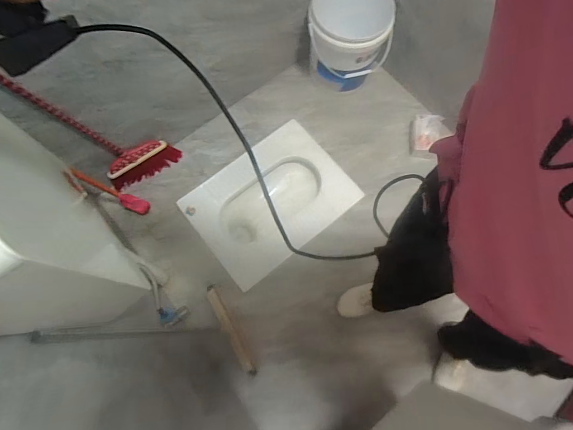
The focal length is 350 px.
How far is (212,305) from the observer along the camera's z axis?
119.0 centimetres

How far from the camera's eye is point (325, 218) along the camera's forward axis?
1.35 meters

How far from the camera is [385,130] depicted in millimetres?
1432

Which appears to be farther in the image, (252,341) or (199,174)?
(199,174)

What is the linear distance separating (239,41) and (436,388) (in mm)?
1157

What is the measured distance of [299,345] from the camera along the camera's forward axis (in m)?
1.18

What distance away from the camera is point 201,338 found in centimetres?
113.3

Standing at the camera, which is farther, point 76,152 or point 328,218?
point 328,218

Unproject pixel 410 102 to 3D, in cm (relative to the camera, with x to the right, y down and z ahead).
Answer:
(51.7, -46.6, 145.1)

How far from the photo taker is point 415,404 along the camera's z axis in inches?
30.97

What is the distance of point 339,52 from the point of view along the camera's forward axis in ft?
3.95

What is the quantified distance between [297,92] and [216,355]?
105.0cm

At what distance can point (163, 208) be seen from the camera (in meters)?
1.31

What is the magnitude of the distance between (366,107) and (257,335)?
3.267ft

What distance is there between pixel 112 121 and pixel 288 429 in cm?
111.0

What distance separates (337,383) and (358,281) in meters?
0.34

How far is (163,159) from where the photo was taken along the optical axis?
134.7cm

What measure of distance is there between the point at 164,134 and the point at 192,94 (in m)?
0.18

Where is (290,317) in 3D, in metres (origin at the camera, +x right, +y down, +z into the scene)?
(0.015, 0.354, 1.199)

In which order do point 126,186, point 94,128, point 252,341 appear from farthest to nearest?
point 126,186
point 252,341
point 94,128

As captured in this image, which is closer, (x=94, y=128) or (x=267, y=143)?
(x=94, y=128)

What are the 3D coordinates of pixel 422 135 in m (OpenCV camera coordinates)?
(0.506, -0.297, 1.298)

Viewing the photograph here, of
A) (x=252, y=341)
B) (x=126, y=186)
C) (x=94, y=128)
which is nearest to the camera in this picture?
(x=94, y=128)
